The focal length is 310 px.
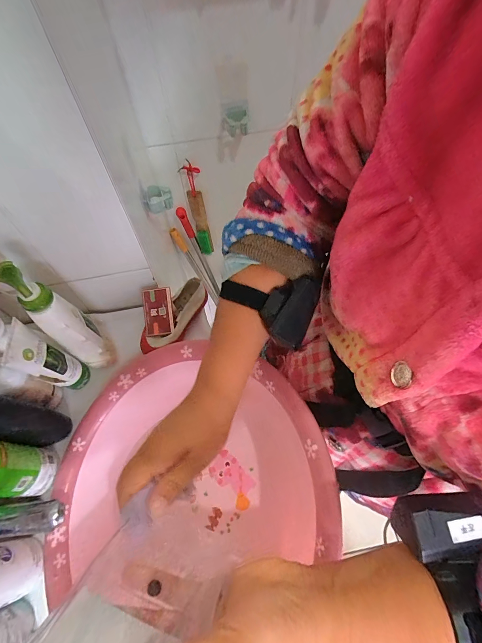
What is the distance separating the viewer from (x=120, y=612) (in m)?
0.205

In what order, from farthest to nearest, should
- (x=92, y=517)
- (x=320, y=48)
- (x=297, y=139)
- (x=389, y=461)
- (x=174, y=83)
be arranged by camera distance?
(x=174, y=83) → (x=320, y=48) → (x=92, y=517) → (x=389, y=461) → (x=297, y=139)

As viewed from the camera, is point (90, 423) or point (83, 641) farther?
point (90, 423)

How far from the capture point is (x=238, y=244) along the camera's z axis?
0.317m

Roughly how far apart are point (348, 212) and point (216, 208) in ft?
2.155

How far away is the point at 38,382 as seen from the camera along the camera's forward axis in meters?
0.455

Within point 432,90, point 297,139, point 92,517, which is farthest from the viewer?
point 92,517

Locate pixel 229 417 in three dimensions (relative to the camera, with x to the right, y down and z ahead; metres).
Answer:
(-0.012, 0.095, 0.308)

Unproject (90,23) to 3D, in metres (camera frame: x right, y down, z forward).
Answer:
(-0.211, -0.417, 0.438)

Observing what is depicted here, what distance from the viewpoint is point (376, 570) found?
0.213 meters

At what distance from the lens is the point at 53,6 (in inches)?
15.71

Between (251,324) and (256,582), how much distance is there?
20.6 cm

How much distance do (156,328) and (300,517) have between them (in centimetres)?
35.8

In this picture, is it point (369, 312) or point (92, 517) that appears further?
point (92, 517)

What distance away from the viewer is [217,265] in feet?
3.290

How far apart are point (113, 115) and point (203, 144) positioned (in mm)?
224

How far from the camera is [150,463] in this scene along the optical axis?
0.916 ft

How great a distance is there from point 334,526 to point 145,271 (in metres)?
0.442

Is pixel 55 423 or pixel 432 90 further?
pixel 55 423

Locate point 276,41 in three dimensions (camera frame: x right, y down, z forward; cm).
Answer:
(6.1, -49.0, 54.7)

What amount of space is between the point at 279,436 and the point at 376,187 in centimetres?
38.1

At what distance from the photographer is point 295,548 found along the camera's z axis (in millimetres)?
409

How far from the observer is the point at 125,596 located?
21.4cm
